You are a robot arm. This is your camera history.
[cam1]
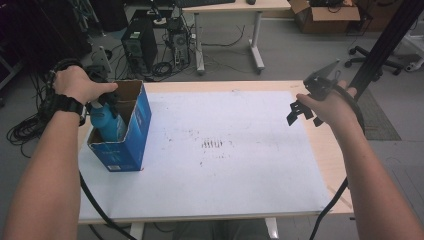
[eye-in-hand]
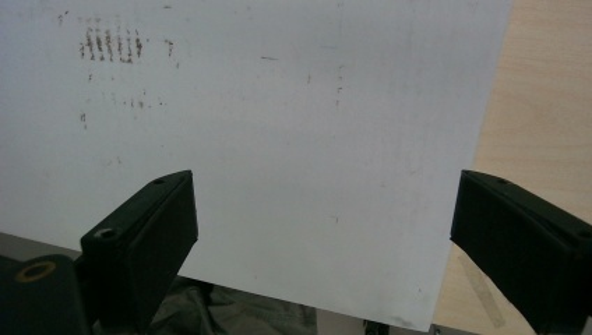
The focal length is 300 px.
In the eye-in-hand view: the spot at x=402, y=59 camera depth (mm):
243
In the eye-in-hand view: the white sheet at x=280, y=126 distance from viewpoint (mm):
276
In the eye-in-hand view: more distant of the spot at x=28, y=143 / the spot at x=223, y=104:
spot at x=28, y=143
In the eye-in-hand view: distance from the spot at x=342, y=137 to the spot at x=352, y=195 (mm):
54
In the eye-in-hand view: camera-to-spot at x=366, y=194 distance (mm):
273
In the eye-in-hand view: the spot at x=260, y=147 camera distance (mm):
284
